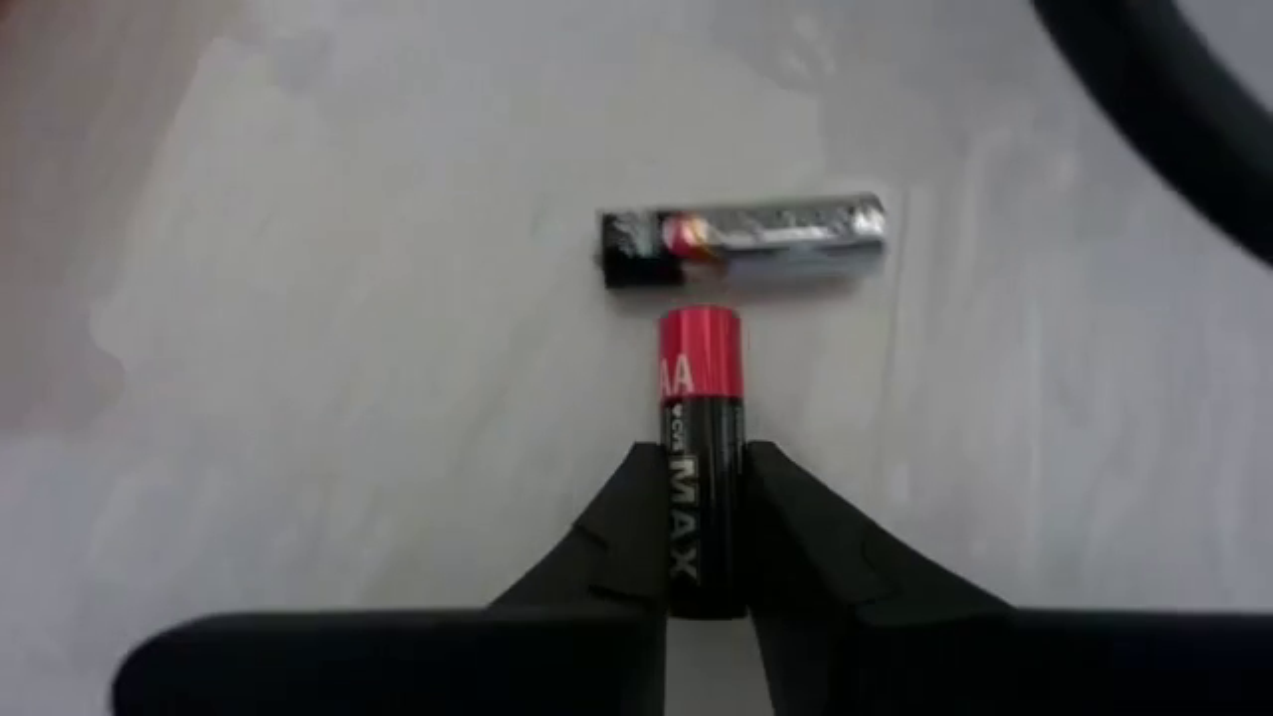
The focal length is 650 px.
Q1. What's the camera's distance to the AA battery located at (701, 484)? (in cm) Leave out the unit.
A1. 9.5

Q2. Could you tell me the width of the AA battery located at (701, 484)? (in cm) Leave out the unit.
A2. 1.2

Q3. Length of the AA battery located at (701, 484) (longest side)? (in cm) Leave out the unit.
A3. 4.6

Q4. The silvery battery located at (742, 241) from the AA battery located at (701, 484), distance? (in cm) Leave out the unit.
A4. 3.9

